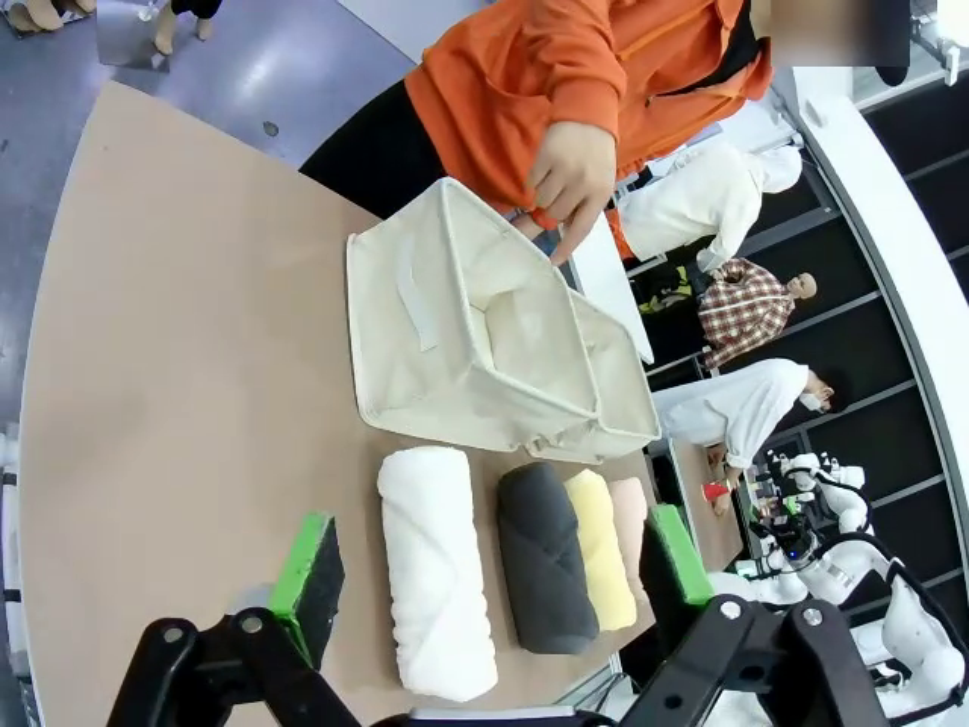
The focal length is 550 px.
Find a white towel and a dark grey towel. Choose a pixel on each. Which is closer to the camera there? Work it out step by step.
White towel: pixel (442, 629), depth: about 39.0 cm
Dark grey towel: pixel (553, 612), depth: about 53.7 cm
Comparison: 39.0 < 53.7
Answer: white towel
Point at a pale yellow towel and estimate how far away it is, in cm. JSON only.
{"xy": [610, 594], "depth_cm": 67.5}
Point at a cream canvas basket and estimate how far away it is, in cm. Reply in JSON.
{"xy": [470, 341], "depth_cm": 44.7}
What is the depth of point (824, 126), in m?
3.86
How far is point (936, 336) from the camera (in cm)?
325.5
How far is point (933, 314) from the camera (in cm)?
328.8
